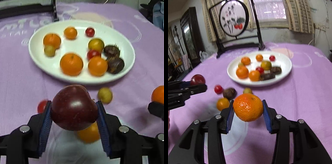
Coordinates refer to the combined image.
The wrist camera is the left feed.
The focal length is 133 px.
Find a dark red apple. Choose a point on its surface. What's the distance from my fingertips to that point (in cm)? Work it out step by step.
Where the fingertips would meet: pixel (73, 104), depth ≈ 13.1 cm
Dark red apple: pixel (74, 107), depth ≈ 9.3 cm
Ahead = object depth - fingertip depth = 9.3 - 13.1 = -3.8 cm
Right of the fingertips ≈ 0.1 cm
Down from the fingertips ≈ -0.8 cm
Distance = √(ahead² + right² + down²) = √((-3.8)² + 0.1² + (-0.8)²) = 3.9 cm
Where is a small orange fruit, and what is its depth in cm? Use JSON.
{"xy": [88, 133], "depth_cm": 16.3}
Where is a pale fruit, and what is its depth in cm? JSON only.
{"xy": [104, 95], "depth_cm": 22.4}
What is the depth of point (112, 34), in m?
0.37
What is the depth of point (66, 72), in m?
0.25
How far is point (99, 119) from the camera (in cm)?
9.7
